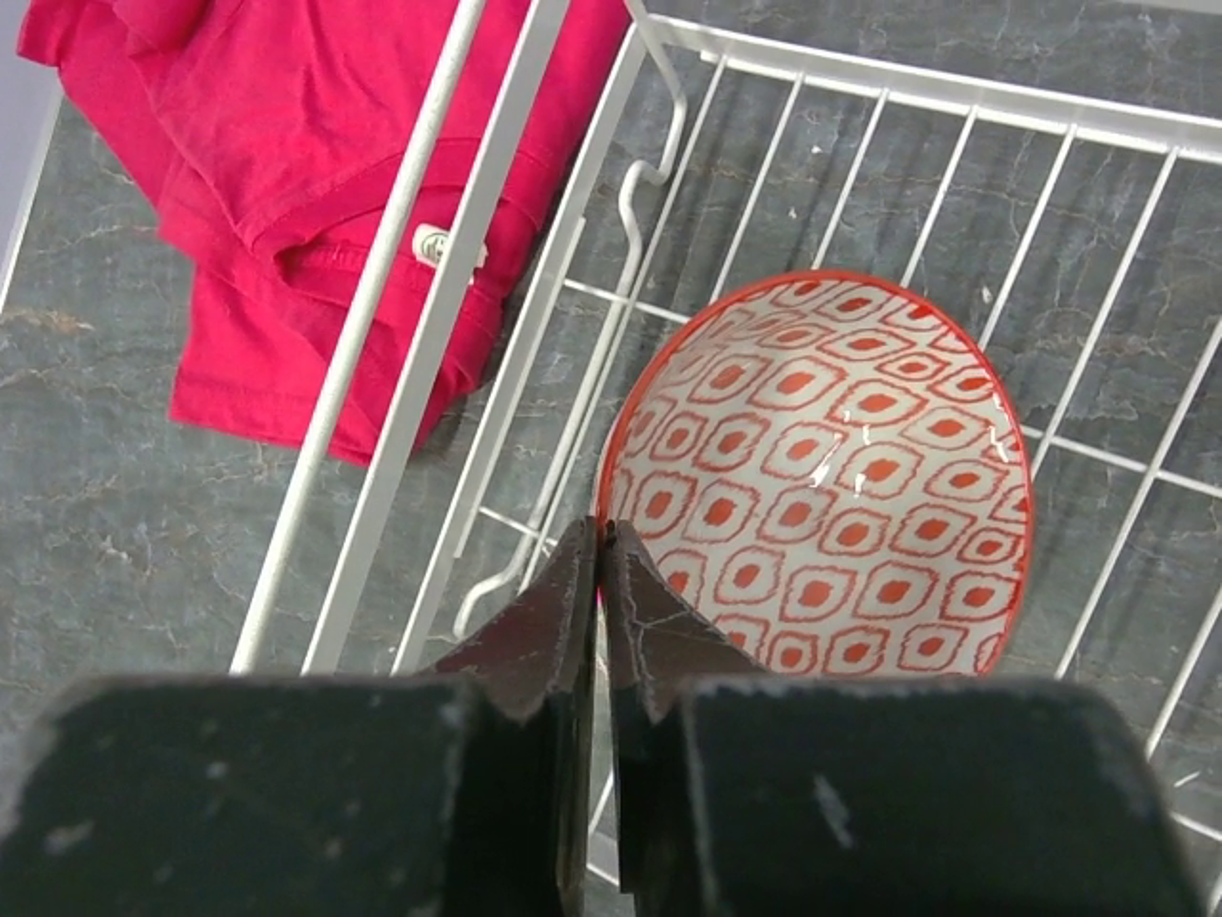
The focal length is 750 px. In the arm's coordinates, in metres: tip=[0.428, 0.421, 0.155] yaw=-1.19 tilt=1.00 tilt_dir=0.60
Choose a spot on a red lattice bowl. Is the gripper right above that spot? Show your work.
Red lattice bowl: pixel (816, 459)
Going straight down, the gripper lands at: (722, 533)
Gap right in the picture ≈ 0.039 m
Gap up in the picture ≈ 0.020 m
Picture right, in the arm's axes = (cos(yaw), sin(yaw)) = (cos(-1.19), sin(-1.19)) = (0.372, -0.928)
Picture up, in the arm's axes = (-sin(yaw), cos(yaw)) = (0.928, 0.372)
Move = gap right * picture right + gap up * picture up = 0.039 * (0.372, -0.928) + 0.020 * (0.928, 0.372) = (0.033, -0.029) m
Goal = tip + move = (0.428, 0.421) + (0.033, -0.029) = (0.461, 0.392) m
Distance to move = sqrt(0.033^2 + (-0.029)^2) = 0.044 m
Lined up (within 0.02 m)? 0.044 >= 0.02, so no
